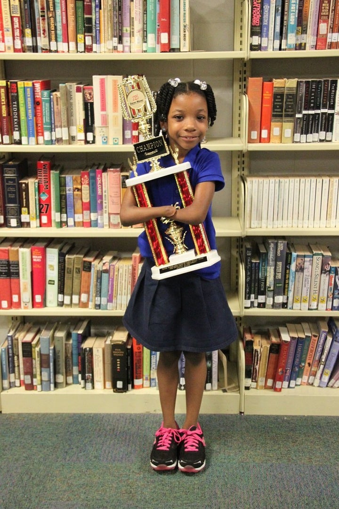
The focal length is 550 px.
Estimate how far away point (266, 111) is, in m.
2.197
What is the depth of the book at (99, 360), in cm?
247.5
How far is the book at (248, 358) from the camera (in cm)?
244.5
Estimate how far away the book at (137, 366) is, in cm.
245.7
